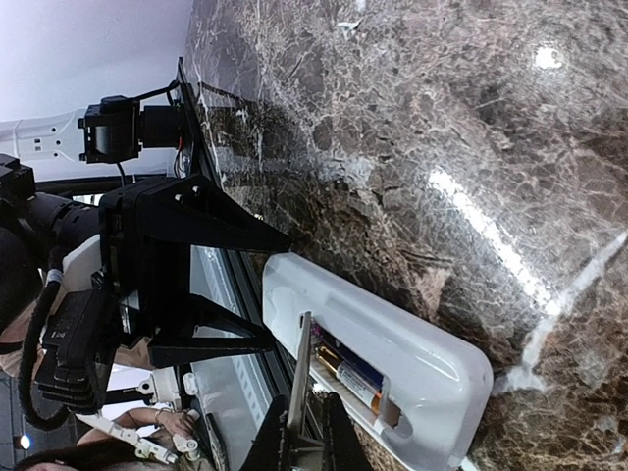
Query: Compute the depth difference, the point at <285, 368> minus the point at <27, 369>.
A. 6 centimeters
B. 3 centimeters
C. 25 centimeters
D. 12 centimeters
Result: D.
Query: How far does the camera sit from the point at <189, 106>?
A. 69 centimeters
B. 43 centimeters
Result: B.
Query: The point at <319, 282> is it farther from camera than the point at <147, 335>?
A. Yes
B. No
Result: B.
